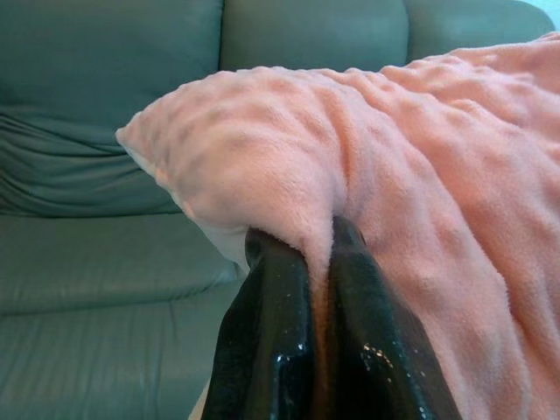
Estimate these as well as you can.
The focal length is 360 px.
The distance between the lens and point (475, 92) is 16 centimetres.
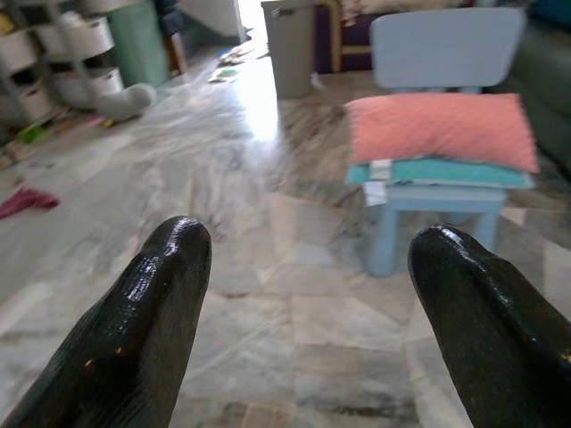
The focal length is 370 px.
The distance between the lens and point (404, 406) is 80 centimetres.
